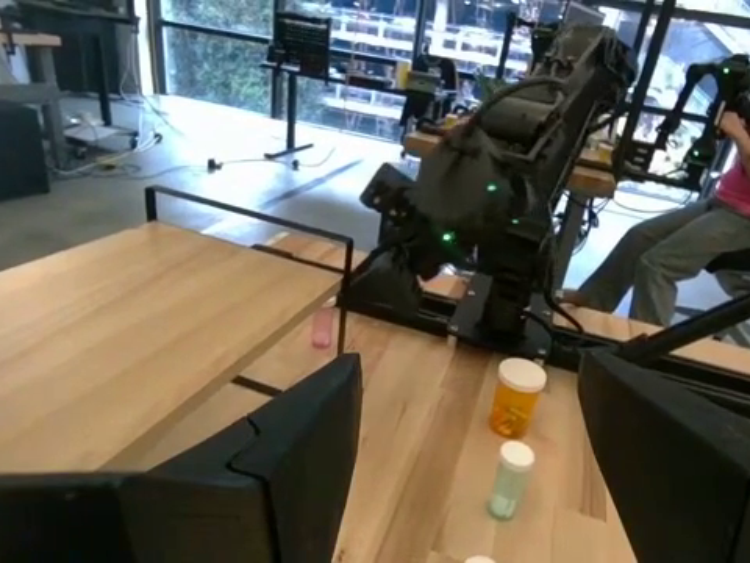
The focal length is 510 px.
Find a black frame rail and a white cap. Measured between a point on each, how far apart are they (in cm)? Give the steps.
Black frame rail: pixel (153, 190), depth ≈ 45.0 cm
White cap: pixel (521, 374), depth ≈ 47.7 cm
Offset in the image plane ≈ 37.3 cm
Depth offset = 47.7 - 45.0 = 2.7 cm
Total distance = sqrt(offset in the image plane^2 + depth offset^2) = sqrt(37.3^2 + 2.7^2) = 37.4 cm
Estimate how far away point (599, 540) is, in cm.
40.0
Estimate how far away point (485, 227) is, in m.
0.45
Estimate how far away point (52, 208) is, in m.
2.78
